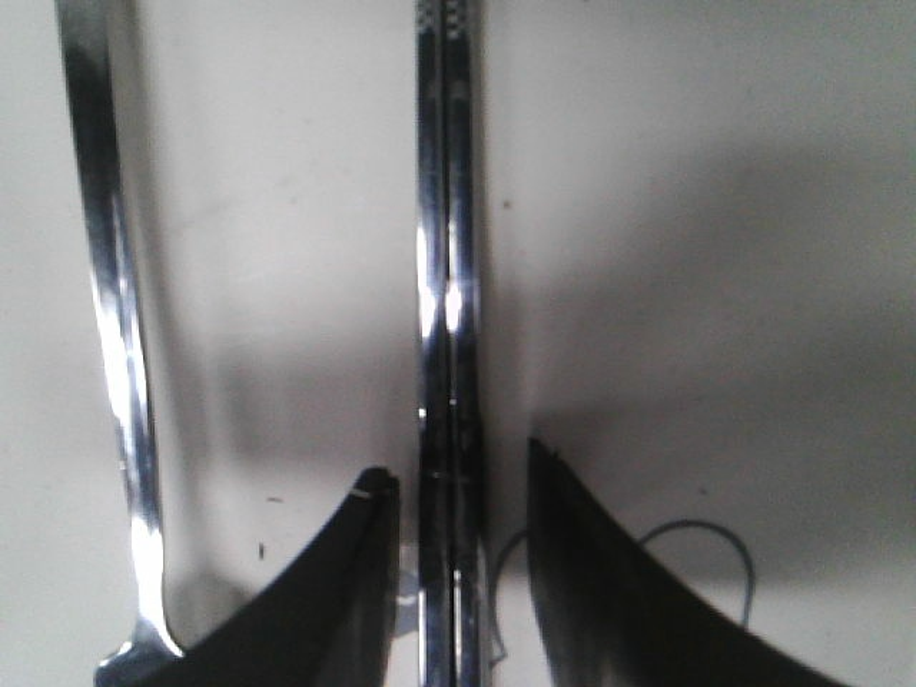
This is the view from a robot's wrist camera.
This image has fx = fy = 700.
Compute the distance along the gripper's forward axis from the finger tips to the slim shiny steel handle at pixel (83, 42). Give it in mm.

17 millimeters.

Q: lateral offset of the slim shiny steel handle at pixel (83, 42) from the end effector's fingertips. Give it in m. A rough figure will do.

Left: 0.06 meters.

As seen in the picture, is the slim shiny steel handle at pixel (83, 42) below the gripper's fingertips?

No.

